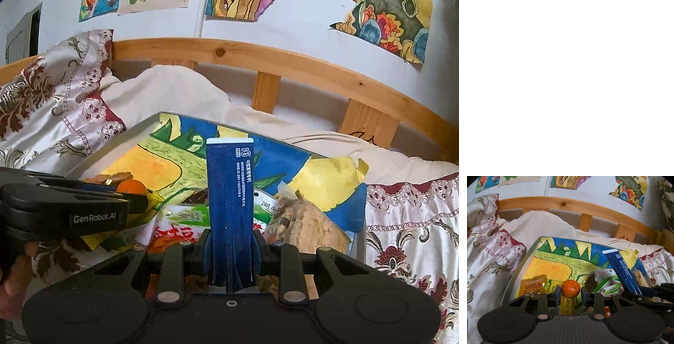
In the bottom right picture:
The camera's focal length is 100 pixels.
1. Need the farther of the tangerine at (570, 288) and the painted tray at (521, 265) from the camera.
the painted tray
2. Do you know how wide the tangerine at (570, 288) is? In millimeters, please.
31mm
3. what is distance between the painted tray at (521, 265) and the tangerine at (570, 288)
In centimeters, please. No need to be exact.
13cm
